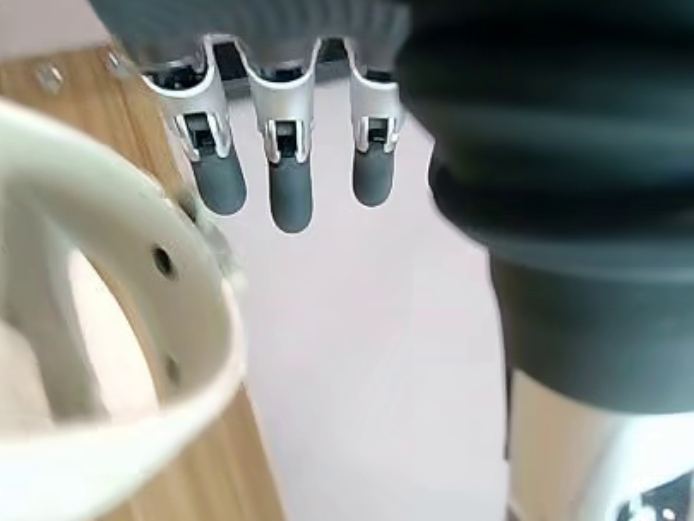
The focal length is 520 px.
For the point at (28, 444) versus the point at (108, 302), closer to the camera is the point at (28, 444).
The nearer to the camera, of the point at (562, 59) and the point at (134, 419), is the point at (562, 59).
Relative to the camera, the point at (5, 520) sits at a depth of one hundred fifteen millimetres.
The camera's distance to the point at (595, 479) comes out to sixty-six millimetres.
